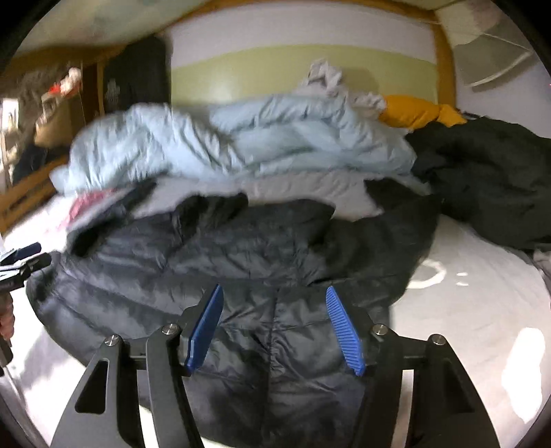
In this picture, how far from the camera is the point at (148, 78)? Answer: 0.751 metres.
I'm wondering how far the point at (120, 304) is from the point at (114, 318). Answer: 0.025 metres.
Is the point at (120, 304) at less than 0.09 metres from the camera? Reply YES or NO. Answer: NO.
